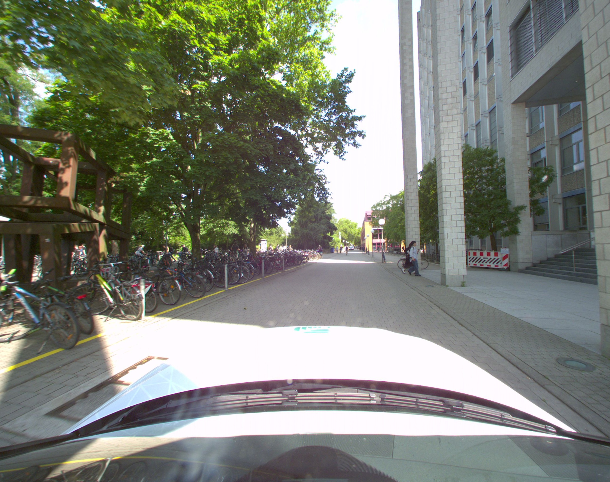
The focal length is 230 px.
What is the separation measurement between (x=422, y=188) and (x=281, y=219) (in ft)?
35.8

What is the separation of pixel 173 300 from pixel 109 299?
1453 millimetres

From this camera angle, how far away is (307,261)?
22.2m

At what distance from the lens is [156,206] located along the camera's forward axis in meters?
14.3

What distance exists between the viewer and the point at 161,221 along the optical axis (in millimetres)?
13828

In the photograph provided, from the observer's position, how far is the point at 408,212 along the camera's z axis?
13.1 m

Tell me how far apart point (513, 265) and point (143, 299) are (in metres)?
16.4

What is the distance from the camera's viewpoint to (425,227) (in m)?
17.5

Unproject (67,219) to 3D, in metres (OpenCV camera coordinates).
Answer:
(-8.33, -0.68, 7.86)

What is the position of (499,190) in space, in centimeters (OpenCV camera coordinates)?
(1137, -292, 1362)

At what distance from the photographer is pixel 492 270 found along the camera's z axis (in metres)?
12.6

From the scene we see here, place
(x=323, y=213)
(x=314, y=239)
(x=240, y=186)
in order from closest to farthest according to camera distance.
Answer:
1. (x=240, y=186)
2. (x=314, y=239)
3. (x=323, y=213)

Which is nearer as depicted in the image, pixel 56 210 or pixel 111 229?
pixel 56 210

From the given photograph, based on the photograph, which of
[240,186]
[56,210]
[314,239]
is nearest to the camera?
[56,210]

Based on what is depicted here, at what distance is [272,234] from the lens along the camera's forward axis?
5328cm

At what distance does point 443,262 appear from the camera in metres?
7.91

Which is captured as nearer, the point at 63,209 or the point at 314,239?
the point at 63,209

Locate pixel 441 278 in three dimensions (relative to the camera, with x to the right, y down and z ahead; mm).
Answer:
(4706, 1353, 8102)

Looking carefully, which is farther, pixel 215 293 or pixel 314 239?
pixel 314 239

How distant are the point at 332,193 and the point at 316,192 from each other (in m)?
1.45

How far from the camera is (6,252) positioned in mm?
7008

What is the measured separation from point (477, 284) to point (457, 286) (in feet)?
3.44

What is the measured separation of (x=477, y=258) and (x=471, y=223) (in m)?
5.18
